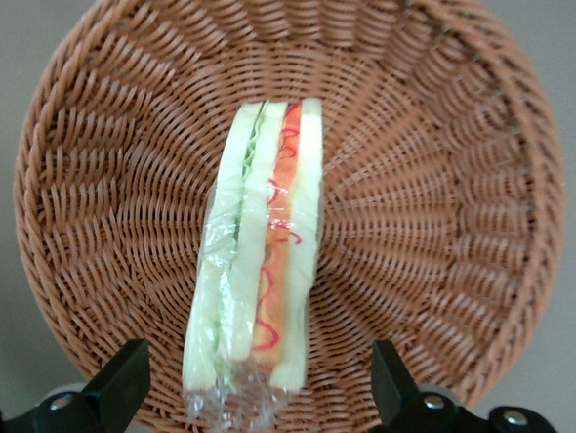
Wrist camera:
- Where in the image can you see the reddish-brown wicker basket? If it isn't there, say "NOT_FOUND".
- (444, 181)
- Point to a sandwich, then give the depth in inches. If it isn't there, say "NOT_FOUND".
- (262, 250), 6.3 in
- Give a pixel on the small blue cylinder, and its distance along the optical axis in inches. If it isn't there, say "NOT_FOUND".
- NOT_FOUND
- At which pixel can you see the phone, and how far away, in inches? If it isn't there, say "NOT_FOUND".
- NOT_FOUND
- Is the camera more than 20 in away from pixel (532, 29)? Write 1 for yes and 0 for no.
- 0
